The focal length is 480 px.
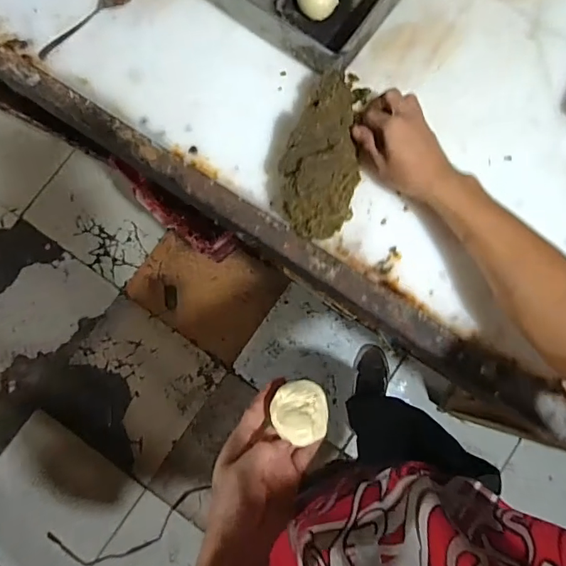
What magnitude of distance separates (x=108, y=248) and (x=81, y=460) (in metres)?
0.610

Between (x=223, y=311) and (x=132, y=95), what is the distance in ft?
2.983

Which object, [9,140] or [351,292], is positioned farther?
[9,140]

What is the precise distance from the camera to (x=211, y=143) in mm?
549

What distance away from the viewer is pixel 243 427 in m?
0.434

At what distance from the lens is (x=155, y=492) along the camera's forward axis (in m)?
1.346

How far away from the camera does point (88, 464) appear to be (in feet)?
4.506

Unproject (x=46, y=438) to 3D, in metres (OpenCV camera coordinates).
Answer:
(-0.669, 0.440, 1.381)

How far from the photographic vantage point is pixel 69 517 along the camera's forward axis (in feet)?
4.437

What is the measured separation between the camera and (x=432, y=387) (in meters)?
1.365

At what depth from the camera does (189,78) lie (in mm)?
560

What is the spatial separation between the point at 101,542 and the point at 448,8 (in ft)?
4.830

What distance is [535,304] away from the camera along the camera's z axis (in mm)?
413

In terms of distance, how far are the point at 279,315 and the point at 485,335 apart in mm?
934

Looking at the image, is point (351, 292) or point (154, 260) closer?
point (351, 292)

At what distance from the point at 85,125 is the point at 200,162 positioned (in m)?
0.154

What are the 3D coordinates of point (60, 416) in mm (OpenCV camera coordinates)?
(-633, 381, 1388)

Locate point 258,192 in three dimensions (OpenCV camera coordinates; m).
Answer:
(-0.027, -0.100, 0.539)

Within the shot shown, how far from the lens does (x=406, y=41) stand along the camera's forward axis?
1.871 ft

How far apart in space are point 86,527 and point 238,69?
1306 mm

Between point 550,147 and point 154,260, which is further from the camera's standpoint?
point 154,260
